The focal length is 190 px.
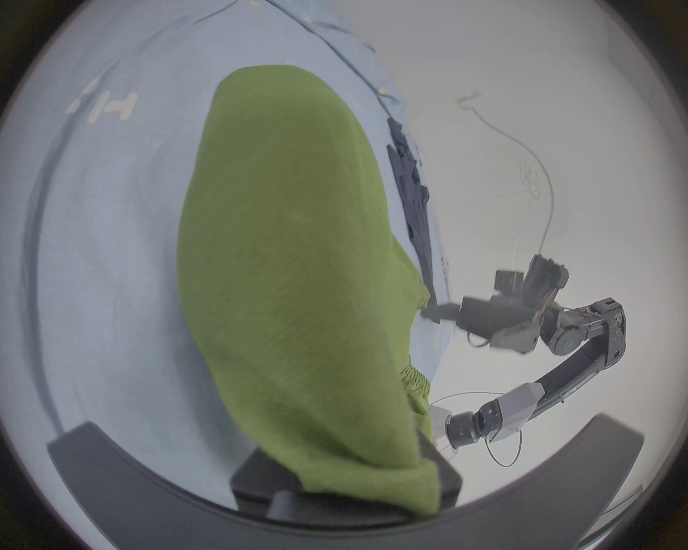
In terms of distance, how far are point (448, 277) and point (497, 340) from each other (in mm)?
758

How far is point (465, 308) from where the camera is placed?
8.61 inches

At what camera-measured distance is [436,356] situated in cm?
51.5

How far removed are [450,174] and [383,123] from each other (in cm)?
58.6

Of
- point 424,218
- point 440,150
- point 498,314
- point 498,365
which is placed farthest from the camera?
point 440,150

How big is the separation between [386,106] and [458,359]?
1.213 meters

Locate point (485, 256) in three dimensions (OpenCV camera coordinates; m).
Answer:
(0.664, -0.087, 0.737)

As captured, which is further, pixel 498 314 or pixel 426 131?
pixel 426 131

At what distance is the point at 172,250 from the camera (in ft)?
0.237

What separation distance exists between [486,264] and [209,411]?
99.7 centimetres

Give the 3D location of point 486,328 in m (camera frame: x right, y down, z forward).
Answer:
(0.173, 0.065, 0.186)

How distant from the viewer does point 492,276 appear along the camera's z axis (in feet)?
2.359

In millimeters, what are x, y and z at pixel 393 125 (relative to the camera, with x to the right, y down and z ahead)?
(175, -520, 526)

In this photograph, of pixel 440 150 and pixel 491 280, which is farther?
pixel 440 150

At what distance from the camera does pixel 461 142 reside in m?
0.791

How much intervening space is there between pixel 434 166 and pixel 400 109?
0.422m

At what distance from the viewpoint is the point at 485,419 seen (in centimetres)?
27.9

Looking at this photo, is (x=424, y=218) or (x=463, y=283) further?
(x=463, y=283)

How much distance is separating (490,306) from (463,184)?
90.6 cm

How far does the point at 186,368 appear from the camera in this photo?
0.068 meters

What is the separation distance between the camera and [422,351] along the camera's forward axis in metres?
0.385

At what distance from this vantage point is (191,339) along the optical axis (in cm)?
7.5

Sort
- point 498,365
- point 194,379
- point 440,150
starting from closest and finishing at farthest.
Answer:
point 194,379
point 498,365
point 440,150
